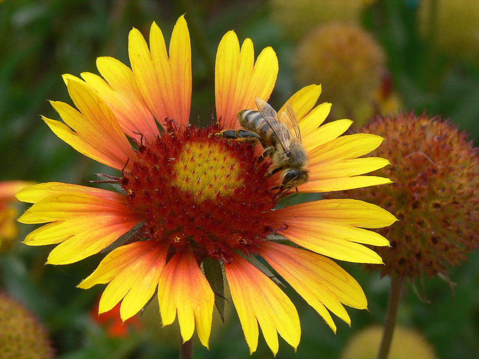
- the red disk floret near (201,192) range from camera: 138 mm.
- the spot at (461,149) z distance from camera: 151 mm.
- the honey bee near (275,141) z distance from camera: 150 mm.
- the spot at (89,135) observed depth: 139 mm.
